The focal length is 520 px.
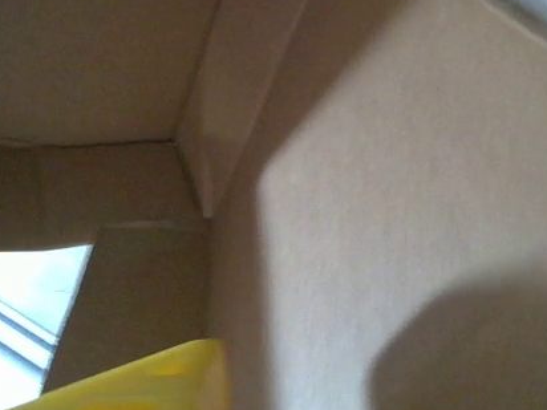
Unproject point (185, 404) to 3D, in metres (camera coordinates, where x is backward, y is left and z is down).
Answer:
(-0.070, 0.011, 0.026)

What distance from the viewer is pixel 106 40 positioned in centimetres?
21.4

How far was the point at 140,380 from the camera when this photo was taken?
0.078 meters

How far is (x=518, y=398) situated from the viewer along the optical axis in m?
0.072

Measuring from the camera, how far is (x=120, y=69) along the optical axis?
22.8 centimetres

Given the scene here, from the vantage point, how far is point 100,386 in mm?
76

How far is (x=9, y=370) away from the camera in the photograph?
0.415 metres

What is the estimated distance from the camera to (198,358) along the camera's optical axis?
8.4 cm

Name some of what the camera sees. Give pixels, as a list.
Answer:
- inner cardboard wall [442,250]

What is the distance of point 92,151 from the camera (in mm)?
255
